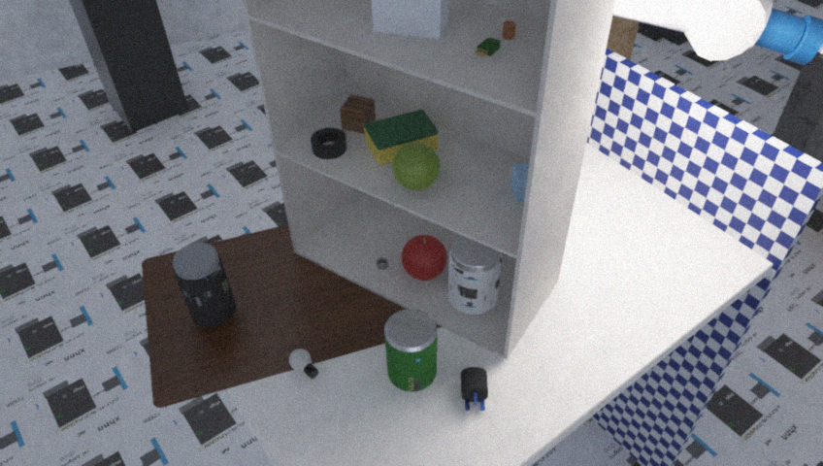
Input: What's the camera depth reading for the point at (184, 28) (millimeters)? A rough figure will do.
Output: approx. 3316 millimetres
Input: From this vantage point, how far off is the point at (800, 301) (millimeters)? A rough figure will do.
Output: approx. 2173 millimetres
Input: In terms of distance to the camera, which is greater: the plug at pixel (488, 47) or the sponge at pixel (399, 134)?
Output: the sponge
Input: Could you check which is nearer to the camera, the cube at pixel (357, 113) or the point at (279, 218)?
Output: the cube at pixel (357, 113)
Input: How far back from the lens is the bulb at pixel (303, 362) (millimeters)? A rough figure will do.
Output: approx. 1023 millimetres
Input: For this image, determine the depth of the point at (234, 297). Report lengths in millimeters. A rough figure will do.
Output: approx. 1147 millimetres
